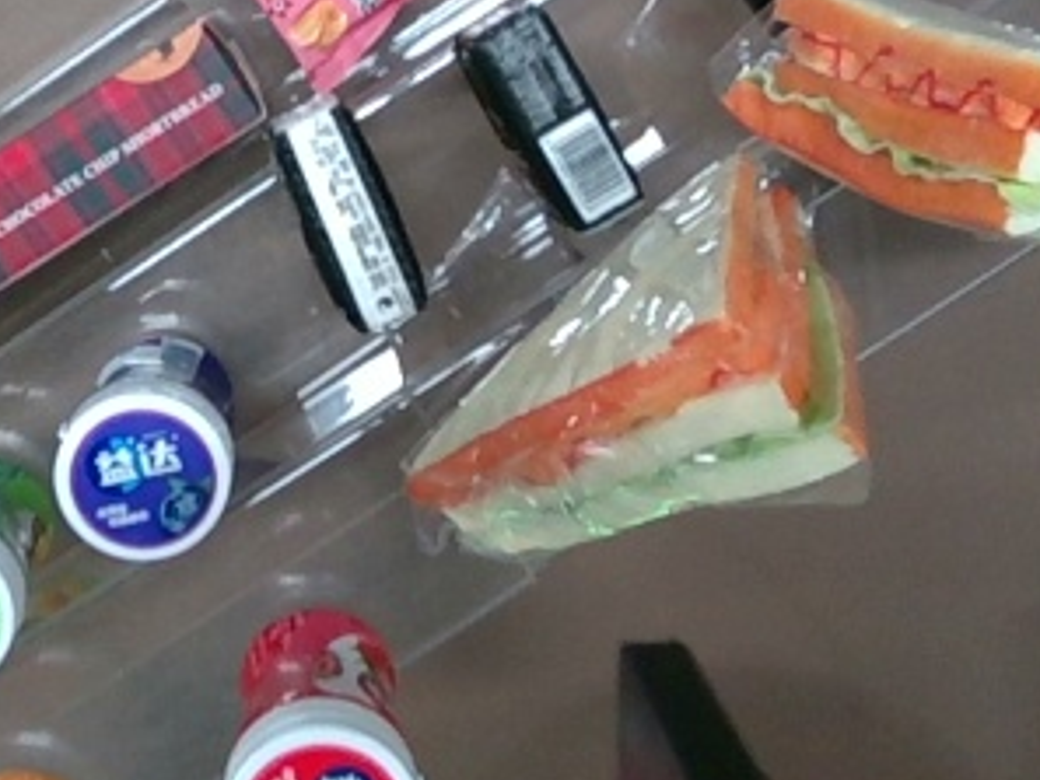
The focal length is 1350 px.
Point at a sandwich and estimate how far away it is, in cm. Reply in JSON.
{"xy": [961, 120], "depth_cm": 35.4}
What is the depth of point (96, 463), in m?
0.42
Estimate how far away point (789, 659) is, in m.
0.61
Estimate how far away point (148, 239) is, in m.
0.57
